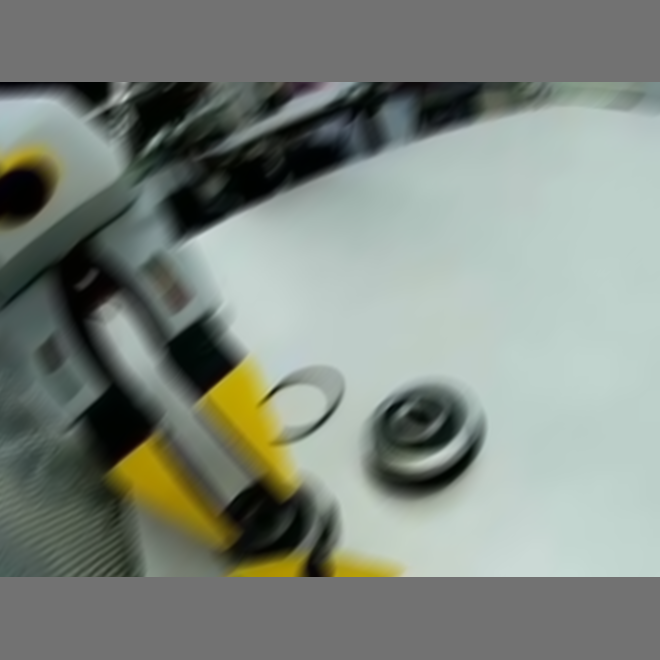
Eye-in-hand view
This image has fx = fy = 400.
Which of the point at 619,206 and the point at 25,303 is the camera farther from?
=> the point at 619,206
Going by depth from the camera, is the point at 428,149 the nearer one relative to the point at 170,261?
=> no
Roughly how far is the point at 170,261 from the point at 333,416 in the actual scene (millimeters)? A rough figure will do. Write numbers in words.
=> one hundred one millimetres
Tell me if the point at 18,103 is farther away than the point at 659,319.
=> no
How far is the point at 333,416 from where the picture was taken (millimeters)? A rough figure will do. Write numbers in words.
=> one hundred eighty-six millimetres
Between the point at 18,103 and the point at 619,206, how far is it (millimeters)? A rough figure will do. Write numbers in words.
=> three hundred seventy-seven millimetres
